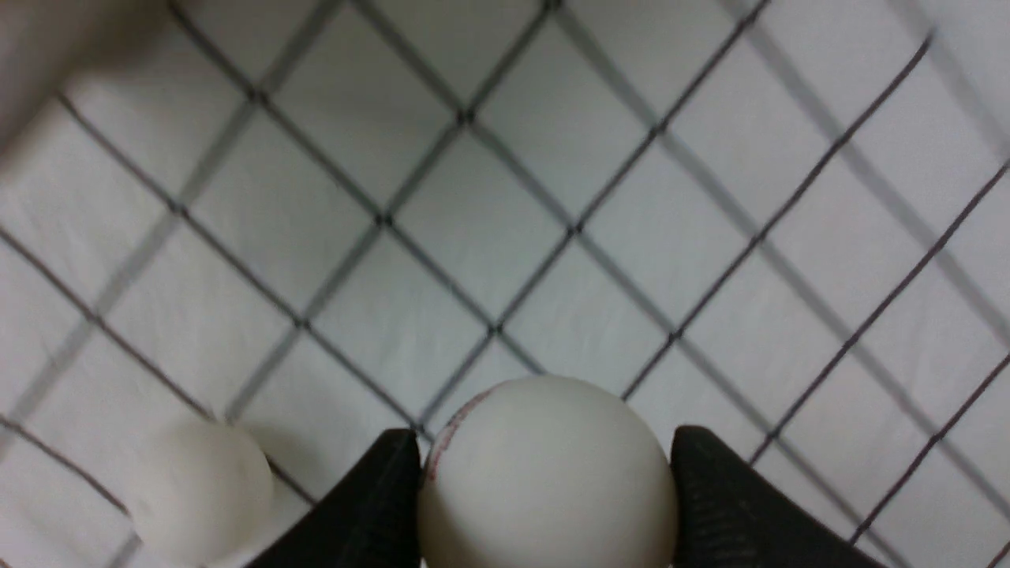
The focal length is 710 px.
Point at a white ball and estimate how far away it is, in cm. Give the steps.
Position in the image: (548, 495)
Opposite edges: (425, 471), (671, 471)
Apparent span = 671 - 425 = 246 px
Real span: about 3.6 cm
Distance from the camera = focal length * real span / apparent span = 710 * 3.6 / 246 = 10.4 cm
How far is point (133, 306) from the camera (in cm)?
22.0
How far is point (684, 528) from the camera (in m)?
0.11
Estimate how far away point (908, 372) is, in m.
0.25
